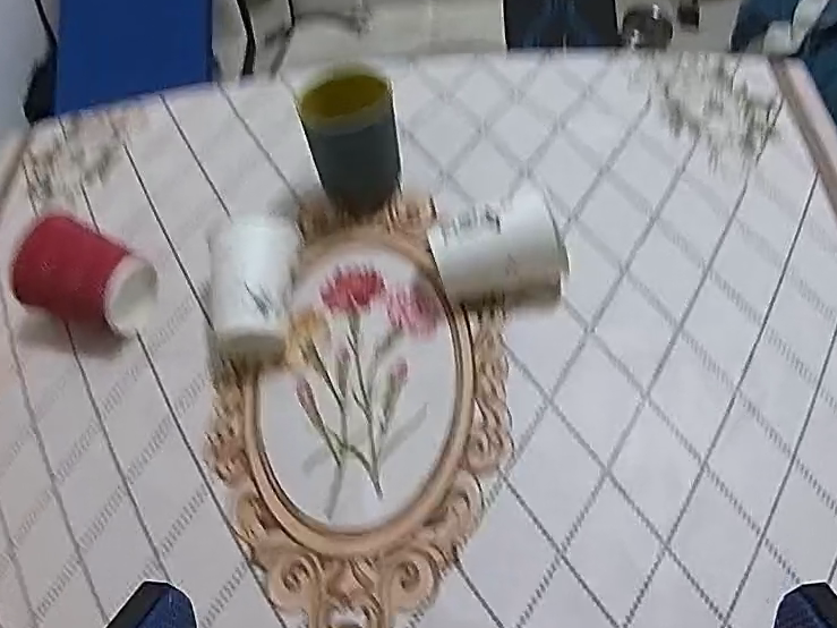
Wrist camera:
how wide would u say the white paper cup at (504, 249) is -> About 95mm
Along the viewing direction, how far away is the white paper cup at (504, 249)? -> About 494mm
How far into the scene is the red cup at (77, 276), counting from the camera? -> About 483mm
